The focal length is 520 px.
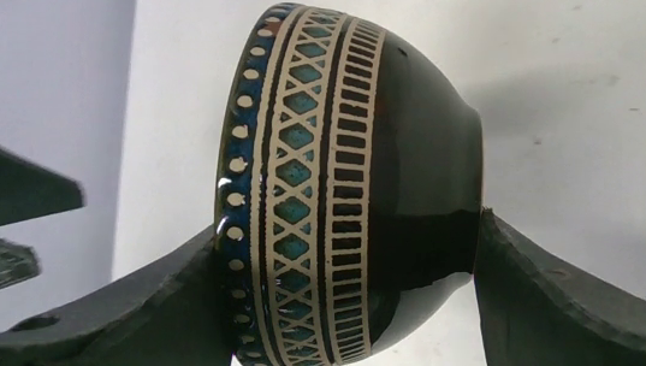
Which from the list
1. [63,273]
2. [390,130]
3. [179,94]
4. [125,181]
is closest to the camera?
[390,130]

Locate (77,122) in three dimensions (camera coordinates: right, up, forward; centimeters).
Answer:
(-38.6, 9.8, 85.2)

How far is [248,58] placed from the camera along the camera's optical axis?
12.2 centimetres

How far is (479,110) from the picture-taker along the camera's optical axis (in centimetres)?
26.3

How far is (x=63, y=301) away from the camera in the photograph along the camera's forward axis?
826mm

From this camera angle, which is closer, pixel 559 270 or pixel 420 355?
pixel 559 270

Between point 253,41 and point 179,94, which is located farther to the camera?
point 179,94

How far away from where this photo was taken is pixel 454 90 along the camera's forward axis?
5.67 inches

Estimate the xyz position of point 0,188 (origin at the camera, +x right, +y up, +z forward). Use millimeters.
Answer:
(-190, -3, 323)

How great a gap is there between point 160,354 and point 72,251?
83.5 centimetres

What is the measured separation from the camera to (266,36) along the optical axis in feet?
0.409

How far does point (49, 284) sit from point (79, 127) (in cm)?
24.4

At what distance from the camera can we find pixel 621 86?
0.672 ft

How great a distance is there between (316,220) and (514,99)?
17.1 centimetres

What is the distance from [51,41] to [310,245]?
0.865m

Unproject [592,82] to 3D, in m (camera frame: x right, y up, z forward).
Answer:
(0.116, 0.044, 0.215)

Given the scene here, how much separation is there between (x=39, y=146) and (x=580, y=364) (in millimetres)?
881

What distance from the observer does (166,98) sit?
2.132 feet

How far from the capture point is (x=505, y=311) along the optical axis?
11.0 cm

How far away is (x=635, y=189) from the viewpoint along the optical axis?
0.646ft

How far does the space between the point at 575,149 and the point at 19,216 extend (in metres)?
0.315

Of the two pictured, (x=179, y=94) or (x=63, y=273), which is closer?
(x=179, y=94)

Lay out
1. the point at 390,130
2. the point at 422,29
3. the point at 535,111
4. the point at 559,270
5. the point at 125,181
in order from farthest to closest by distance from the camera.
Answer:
the point at 125,181 → the point at 422,29 → the point at 535,111 → the point at 390,130 → the point at 559,270
